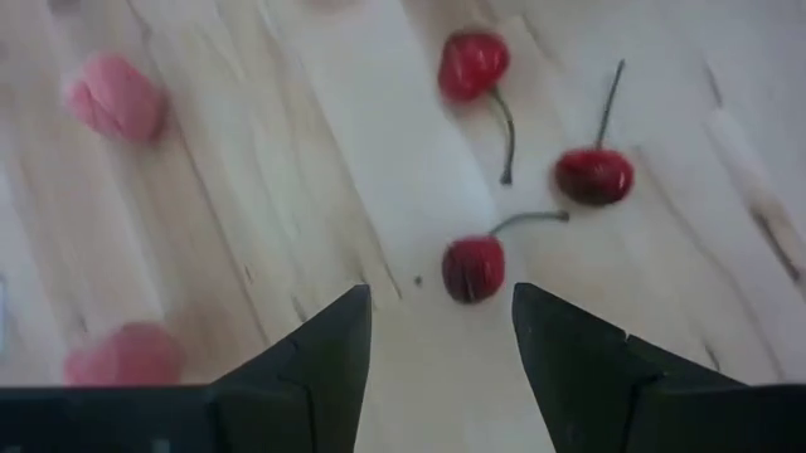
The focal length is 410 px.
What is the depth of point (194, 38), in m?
0.162
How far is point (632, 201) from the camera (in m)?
0.144
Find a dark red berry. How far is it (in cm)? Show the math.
Location: (595, 171)
Opposite edges: (593, 149), (593, 205)
Size in pixels = 205 - 149 = 56 px
Actual size ≈ 1.8 cm
Depth = focal length * actual size / size in pixels = 410 * 1.8 / 56 = 13.2 cm
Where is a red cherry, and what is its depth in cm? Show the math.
Location: (474, 253)
Opposite edges: (473, 237), (473, 302)
Size in pixels = 302 - 237 = 65 px
Actual size ≈ 2.1 cm
Depth = focal length * actual size / size in pixels = 410 * 2.1 / 65 = 13.2 cm
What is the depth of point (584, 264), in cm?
14.4
